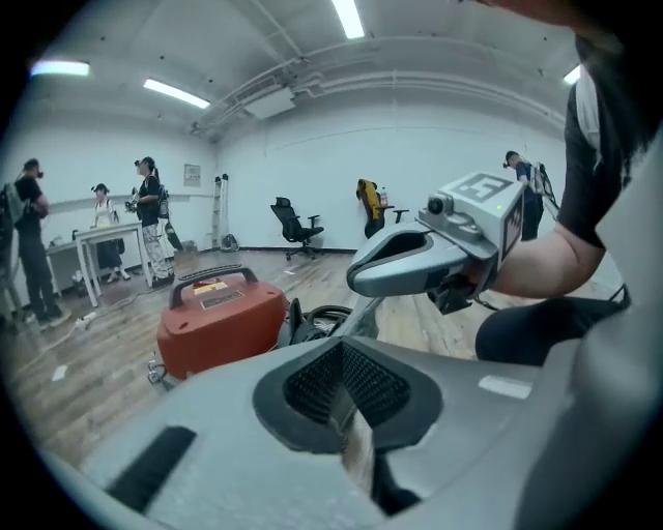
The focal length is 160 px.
Depth comparison between the point at (238,130) and the black office chair at (294,224): which is farther? Tell me briefly.
Answer:
The point at (238,130) is deeper.
What's the camera's distance to the point at (324,210)? Tell me briefly.
Answer:
About 2.70 meters from the camera.
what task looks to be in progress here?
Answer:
Someone seems to be working with hand-held grippers near a red case-like machine with a carry handle, though the exact task isn't clear.
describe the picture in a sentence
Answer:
A fisheye view over a grey gripper shows another hand-held gripper on a person's arm, a red machine with a handle, office chairs by the back wall and several people wearing headgear around the room.
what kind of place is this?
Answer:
It's a large white-walled room with a wood-look floor and ceiling strip lights.
